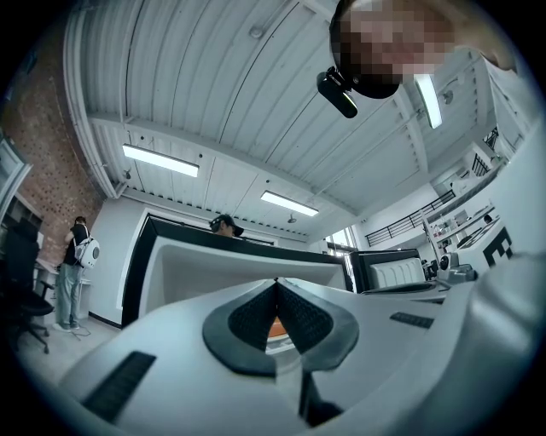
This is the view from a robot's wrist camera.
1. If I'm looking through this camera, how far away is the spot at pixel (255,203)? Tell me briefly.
About 2.82 m from the camera.
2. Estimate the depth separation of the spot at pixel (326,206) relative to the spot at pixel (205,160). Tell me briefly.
Something like 1.20 m.
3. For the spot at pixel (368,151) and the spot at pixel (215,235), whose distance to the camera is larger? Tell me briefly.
The spot at pixel (368,151) lies farther out.
